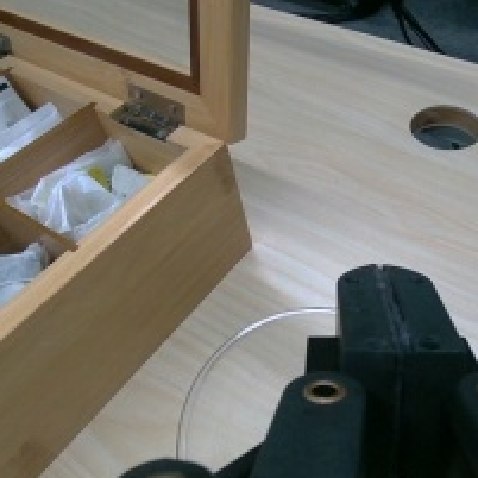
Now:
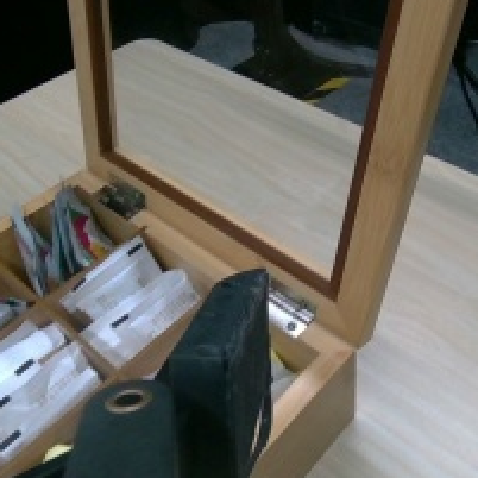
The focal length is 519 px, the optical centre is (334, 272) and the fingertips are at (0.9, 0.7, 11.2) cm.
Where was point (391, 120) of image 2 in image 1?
out of view
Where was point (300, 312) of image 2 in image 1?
[172, 125]
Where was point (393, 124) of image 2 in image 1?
out of view
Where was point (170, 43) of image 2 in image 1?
out of view
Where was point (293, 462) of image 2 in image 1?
[177, 273]
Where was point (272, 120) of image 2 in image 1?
out of view
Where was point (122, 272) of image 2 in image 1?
out of view
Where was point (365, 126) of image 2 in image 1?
out of view
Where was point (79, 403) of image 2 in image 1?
out of view
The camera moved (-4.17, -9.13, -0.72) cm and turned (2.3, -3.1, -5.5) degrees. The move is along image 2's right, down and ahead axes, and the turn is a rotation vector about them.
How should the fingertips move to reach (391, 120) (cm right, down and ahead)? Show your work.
Match in image 1: out of view, so can't triangulate
Estimated depth: about 19.2 cm
Right of the camera = (x - centre x) * depth / focal length = (391 - 334) * 19.2 / 519 = 2.1 cm
Down from the camera = (y - centre y) * depth / focal length = (120 - 272) * 19.2 / 519 = -5.6 cm
From the fingertips = (right, down, depth) - fingertips = (2.1, -5.6, 19.2) - (0.9, 0.7, 11.2) = (1.2, -6.3, 8.0) cm
Would the fingertips close on that exact spot? no
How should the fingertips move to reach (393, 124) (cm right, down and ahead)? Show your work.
Match in image 1: out of view, so can't triangulate
Estimated depth: about 19.3 cm
Right of the camera = (x - centre x) * depth / focal length = (393 - 334) * 19.3 / 519 = 2.2 cm
Down from the camera = (y - centre y) * depth / focal length = (124 - 272) * 19.3 / 519 = -5.5 cm
From the fingertips = (right, down, depth) - fingertips = (2.2, -5.5, 19.3) - (0.9, 0.7, 11.2) = (1.3, -6.2, 8.1) cm
Would the fingertips close on that exact spot? no
